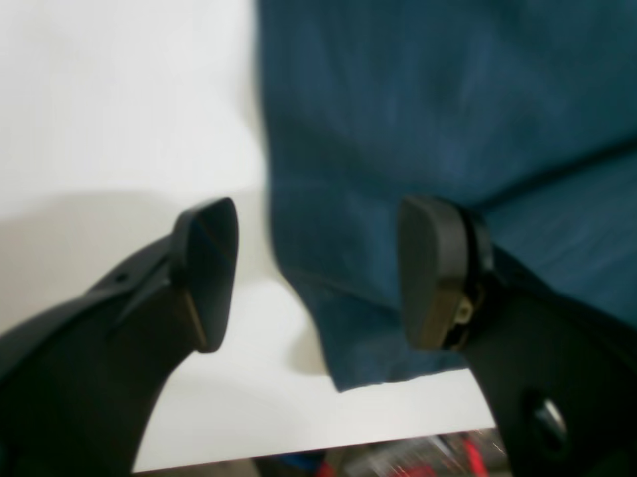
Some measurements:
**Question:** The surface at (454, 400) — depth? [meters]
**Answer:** 0.186 meters

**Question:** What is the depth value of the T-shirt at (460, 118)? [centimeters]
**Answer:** 12.5 centimeters

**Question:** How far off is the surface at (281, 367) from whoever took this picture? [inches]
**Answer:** 7.6 inches

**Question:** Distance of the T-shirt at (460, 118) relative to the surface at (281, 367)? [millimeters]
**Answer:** 147 millimeters

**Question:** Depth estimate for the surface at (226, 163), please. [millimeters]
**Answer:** 143 millimeters

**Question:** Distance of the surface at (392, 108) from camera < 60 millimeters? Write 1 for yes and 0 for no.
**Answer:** 0

